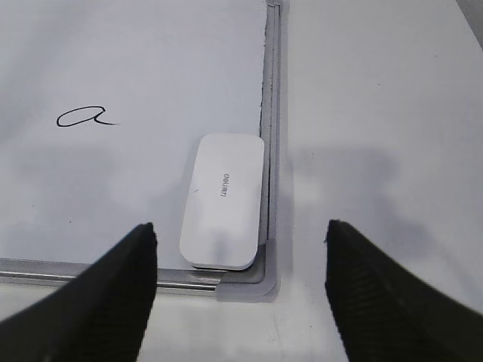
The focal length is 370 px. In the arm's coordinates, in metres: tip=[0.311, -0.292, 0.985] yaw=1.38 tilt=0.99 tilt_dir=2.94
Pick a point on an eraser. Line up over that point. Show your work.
Eraser: pixel (224, 212)
Spot straight below the gripper: (230, 338)
Gap right in the image ≈ -0.006 m
Gap up in the image ≈ 0.088 m
Image right, in the arm's axes = (cos(yaw), sin(yaw)) = (cos(1.38), sin(1.38)) = (0.190, 0.982)
Image up, in the arm's axes = (-sin(yaw), cos(yaw)) = (-0.982, 0.190)
Move = gap right × image right + gap up × image up = -0.006 × (0.190, 0.982) + 0.088 × (-0.982, 0.190) = (-0.088, 0.011) m
Target = tip + move = (0.311, -0.292) + (-0.088, 0.011) = (0.223, -0.281) m
Distance to move = √((-0.088)² + 0.011²) = 0.089 m
Lined up before moving (within 0.02 m)? 0.089 ≥ 0.02, so no
